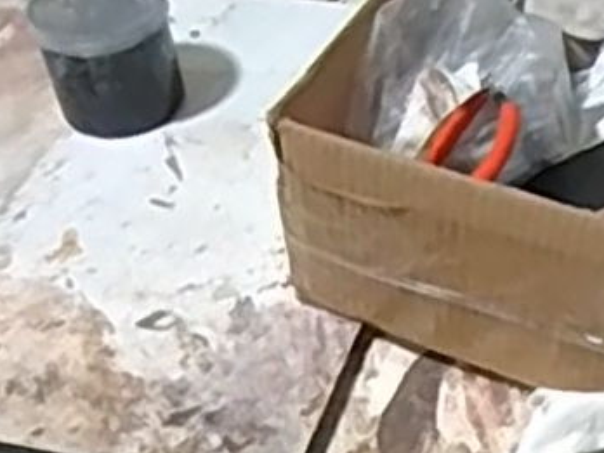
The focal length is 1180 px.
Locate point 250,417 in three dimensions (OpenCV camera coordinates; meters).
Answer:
(-0.024, 0.094, 0.594)

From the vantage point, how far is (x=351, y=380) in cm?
61.3

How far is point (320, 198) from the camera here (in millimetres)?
568

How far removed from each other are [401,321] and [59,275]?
20.1 cm

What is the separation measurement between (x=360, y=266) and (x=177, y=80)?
0.819 feet

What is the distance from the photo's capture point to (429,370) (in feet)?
2.032

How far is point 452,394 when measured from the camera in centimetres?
60.3

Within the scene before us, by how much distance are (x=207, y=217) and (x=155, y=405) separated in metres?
0.140

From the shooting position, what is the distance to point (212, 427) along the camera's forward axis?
1.950ft

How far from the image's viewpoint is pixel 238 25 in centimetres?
87.4

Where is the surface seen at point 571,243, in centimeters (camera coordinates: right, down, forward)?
(11.8, 0.8, 51.1)

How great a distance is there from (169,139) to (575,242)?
33.7 cm

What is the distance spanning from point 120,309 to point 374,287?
0.474ft

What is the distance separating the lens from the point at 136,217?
2.359 feet

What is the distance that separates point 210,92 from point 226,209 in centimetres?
11.3

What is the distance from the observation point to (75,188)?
75.1 cm

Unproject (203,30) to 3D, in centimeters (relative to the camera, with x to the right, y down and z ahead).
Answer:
(-6.9, -14.0, 86.7)

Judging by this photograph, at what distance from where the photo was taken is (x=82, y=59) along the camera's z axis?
0.738m
